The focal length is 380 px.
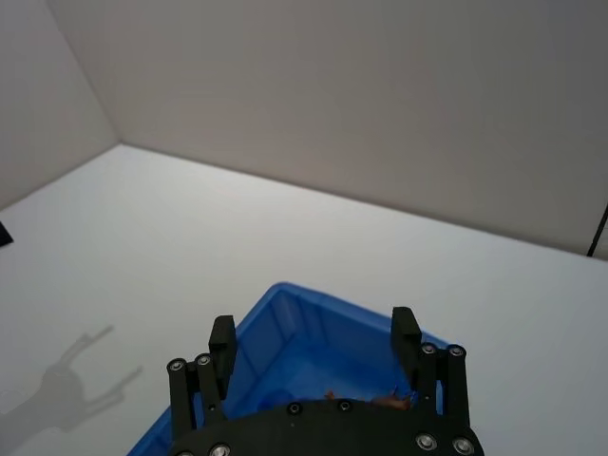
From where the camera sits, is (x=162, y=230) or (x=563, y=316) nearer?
(x=563, y=316)

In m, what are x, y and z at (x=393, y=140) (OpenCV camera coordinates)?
(0.114, -0.111, 0.468)

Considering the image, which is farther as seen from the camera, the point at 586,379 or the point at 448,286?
the point at 448,286

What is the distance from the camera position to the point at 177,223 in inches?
24.07

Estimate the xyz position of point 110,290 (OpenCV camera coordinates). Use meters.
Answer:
(-0.269, 0.087, 0.523)

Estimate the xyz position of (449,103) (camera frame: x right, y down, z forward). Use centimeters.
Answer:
(15.8, -13.4, 39.8)

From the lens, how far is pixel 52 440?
0.36 meters

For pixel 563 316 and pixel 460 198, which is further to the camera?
pixel 460 198

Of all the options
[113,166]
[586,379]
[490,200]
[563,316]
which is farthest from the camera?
[113,166]

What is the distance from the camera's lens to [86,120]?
33.40 inches

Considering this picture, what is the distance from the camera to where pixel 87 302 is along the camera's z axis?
1.684ft

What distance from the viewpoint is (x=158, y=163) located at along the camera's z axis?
2.573 ft

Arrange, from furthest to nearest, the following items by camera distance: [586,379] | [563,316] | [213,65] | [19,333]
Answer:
[213,65] → [19,333] → [563,316] → [586,379]

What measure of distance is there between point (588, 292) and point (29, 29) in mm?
988

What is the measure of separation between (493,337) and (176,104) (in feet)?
2.08

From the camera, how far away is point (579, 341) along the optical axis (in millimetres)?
338

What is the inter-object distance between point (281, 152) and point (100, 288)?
13.33 inches

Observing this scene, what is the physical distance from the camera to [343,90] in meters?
0.47

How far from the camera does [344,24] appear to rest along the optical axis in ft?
1.35

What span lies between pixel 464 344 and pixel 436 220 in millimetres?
183

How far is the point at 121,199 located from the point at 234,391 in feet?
1.65

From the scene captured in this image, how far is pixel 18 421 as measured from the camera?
388 mm

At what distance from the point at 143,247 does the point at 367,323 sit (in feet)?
1.33
